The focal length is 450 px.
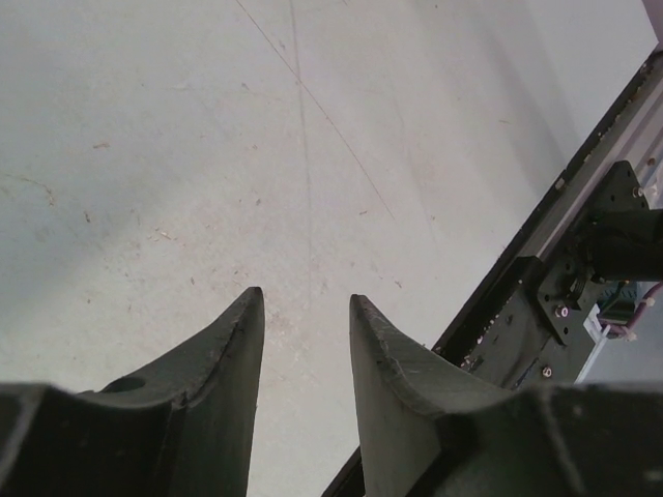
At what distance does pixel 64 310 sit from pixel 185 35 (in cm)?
16.2

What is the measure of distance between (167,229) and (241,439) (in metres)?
0.163

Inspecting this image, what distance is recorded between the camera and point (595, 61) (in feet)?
1.496

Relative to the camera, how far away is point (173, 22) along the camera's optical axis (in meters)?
0.242

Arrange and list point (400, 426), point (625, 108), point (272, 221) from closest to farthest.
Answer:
point (400, 426), point (272, 221), point (625, 108)

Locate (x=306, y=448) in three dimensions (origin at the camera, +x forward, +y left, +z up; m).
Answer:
(0.279, 0.016, -0.126)

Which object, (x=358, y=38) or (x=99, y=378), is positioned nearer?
(x=99, y=378)

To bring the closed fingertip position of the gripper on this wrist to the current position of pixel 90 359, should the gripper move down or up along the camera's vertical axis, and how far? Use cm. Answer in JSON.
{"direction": "down", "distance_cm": 3.8}

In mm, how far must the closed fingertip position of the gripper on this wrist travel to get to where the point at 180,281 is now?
118

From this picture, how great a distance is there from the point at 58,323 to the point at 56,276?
0.023 meters

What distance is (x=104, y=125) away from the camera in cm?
22.2

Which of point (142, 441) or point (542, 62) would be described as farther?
point (542, 62)

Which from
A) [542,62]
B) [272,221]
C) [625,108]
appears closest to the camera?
[272,221]

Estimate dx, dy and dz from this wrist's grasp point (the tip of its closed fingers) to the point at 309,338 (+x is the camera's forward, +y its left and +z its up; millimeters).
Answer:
(133, 5, -38)

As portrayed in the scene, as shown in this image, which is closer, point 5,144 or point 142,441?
point 142,441

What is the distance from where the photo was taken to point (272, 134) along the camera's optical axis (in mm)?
272

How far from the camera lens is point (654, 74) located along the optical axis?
0.524 meters

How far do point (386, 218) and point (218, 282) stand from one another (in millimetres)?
128

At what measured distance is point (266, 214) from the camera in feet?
0.881

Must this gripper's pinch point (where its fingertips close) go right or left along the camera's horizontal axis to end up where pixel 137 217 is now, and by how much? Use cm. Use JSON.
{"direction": "left", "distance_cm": 9.4}

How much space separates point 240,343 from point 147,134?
0.575ft

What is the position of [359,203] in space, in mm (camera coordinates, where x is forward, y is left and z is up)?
(304, -19, 31)

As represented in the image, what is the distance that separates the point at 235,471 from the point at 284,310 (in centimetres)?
18.1

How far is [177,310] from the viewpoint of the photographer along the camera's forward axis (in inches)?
9.44

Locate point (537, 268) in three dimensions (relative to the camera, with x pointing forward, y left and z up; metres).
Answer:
(0.392, -0.177, -0.017)

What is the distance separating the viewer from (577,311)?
40.9cm

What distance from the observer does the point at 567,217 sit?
41.8cm
